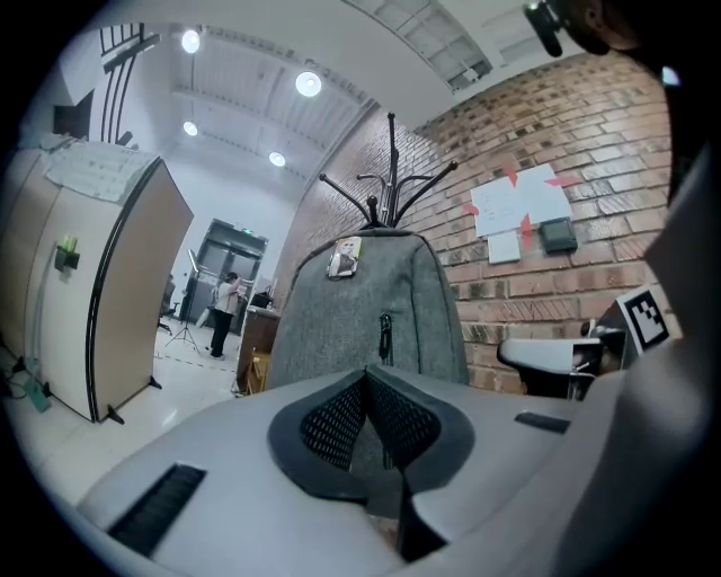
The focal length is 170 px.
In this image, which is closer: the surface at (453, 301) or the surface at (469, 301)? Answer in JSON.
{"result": "surface at (453, 301)"}

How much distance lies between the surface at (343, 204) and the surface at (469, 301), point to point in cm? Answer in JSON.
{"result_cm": 146.2}

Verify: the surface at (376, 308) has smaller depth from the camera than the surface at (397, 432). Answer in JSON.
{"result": false}

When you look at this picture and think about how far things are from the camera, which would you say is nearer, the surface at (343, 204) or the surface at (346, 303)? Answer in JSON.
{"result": "surface at (346, 303)"}

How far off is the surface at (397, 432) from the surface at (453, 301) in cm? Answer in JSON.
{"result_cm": 16.3}

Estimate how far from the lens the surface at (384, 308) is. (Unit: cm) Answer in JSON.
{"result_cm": 18.9}

